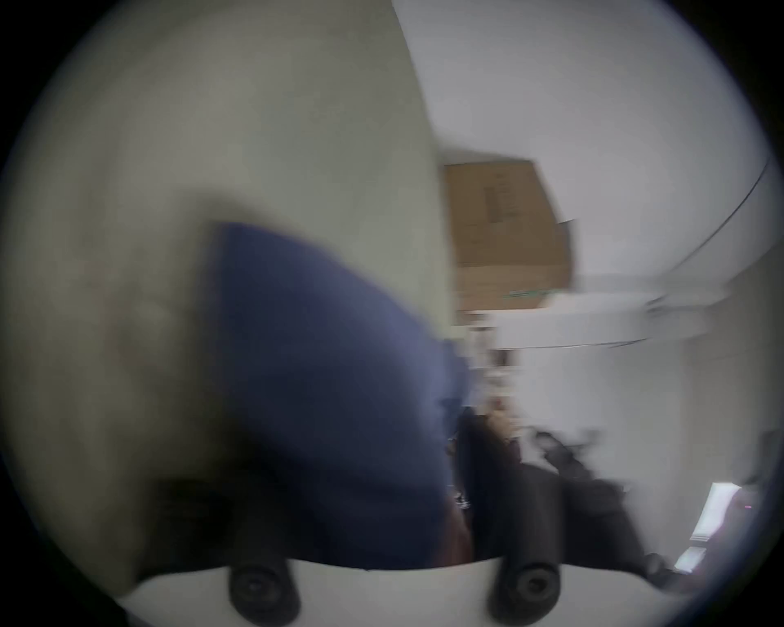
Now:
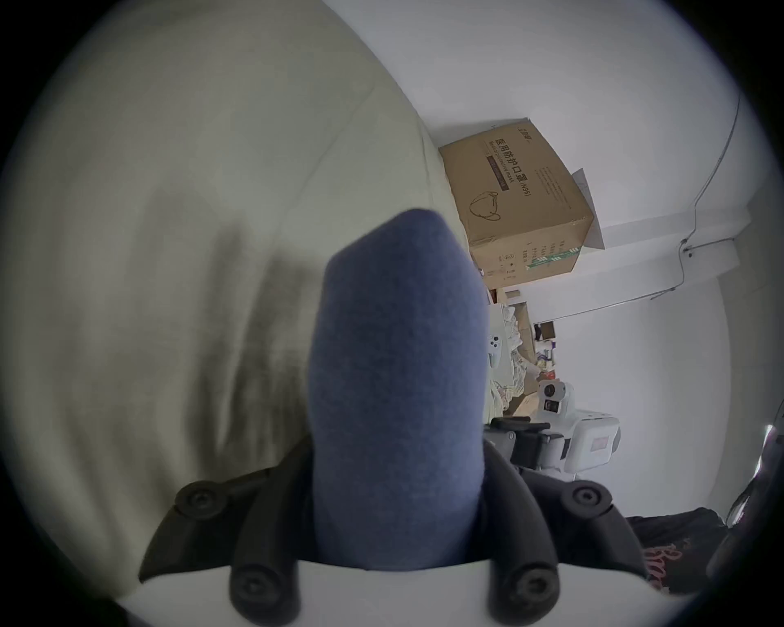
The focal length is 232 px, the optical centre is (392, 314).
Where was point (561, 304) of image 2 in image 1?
[521, 335]
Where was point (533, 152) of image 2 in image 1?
[531, 192]
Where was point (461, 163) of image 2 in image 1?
[461, 187]
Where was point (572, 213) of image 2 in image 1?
[555, 257]
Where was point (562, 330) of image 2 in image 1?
[517, 359]
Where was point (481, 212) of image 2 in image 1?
[470, 238]
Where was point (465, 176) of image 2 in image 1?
[462, 200]
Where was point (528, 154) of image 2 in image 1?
[527, 193]
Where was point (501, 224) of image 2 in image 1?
[487, 254]
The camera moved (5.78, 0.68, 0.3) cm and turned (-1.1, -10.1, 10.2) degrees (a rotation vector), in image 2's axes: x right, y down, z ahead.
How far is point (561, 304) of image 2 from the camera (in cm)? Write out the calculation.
Match in image 1: (521, 335)
Lens distortion: too large to triangulate
Estimated depth ≈ 252.6 cm
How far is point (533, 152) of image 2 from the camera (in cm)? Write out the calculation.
Match in image 1: (531, 192)
Lens distortion: too large to triangulate
Estimated depth ≈ 69.4 cm
